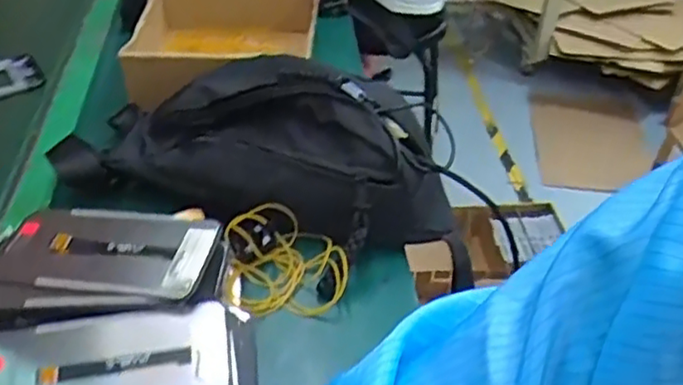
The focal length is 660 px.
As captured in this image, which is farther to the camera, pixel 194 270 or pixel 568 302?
pixel 194 270

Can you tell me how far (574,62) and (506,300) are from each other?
2031 millimetres

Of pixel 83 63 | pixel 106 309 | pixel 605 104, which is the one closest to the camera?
pixel 106 309

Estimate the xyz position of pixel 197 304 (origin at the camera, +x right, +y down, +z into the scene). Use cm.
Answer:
(-9.6, 7.5, 44.4)

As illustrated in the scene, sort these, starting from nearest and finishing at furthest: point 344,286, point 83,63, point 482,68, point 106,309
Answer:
1. point 106,309
2. point 344,286
3. point 83,63
4. point 482,68

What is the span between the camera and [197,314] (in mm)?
443

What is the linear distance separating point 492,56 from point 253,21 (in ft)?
5.022

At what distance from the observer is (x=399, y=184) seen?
521 mm

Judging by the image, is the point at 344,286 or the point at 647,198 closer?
the point at 647,198

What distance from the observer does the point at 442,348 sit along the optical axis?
12.17 inches

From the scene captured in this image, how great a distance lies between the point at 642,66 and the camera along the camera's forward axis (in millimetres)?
2097

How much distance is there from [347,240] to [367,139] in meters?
0.080

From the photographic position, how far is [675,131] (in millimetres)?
1987

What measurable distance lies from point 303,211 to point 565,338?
0.312 m

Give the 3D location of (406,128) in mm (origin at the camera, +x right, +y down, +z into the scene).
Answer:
(53, -52, 536)

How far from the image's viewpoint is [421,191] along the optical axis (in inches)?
21.39

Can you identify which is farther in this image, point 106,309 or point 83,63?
point 83,63

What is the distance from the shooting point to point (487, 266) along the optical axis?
4.280 feet

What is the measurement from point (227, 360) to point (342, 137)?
20.1 centimetres

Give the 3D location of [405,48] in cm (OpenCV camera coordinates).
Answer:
(9.0, -20.2, 93.2)

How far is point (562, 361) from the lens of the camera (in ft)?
0.824

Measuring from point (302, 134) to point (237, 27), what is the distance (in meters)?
0.289

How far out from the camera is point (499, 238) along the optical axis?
1321 mm
